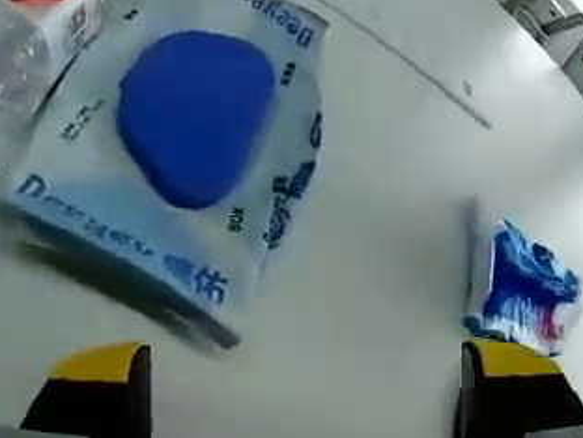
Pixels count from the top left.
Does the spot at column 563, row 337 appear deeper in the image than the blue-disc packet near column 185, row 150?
yes

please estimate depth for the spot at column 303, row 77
22.8 centimeters

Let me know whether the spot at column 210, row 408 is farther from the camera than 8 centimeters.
yes

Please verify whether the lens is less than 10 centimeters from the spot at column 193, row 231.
no

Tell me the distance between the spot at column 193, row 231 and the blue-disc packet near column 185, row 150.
3.6 centimeters

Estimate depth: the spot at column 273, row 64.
22.2 centimeters

